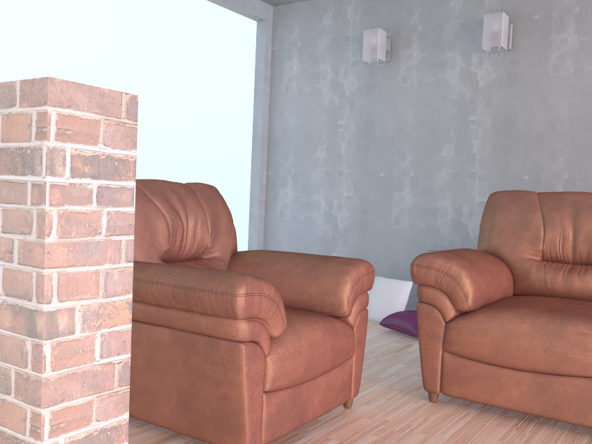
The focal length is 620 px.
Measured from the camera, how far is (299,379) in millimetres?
2142

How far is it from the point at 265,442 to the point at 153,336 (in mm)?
513

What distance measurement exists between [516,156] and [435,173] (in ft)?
1.87

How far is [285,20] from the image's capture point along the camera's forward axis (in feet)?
17.0

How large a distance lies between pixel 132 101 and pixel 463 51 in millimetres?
3624

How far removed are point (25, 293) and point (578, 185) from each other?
3680 millimetres

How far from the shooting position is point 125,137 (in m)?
1.19

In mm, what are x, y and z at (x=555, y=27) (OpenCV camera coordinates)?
(1669, -1251, 4036)

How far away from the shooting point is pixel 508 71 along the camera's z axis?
13.8 ft

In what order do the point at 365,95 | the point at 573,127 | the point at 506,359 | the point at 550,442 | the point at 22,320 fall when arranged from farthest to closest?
the point at 365,95 → the point at 573,127 → the point at 506,359 → the point at 550,442 → the point at 22,320

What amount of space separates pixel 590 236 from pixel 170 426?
6.99 ft

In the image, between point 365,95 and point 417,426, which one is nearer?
point 417,426

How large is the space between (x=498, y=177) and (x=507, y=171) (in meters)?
0.07

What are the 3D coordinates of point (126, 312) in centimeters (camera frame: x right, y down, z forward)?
(-34, 18, 121)

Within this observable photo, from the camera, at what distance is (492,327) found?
2.52m

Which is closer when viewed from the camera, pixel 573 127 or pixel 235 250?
pixel 235 250

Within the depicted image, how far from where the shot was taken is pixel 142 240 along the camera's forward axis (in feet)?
7.77

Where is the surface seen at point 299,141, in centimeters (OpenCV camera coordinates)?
(3, -66, 512)

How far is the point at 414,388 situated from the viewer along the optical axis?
290 cm

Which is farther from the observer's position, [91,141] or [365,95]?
[365,95]

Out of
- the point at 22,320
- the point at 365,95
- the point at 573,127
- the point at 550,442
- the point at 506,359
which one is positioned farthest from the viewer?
the point at 365,95

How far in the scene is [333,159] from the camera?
16.2 ft

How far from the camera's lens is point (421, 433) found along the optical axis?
92.1 inches
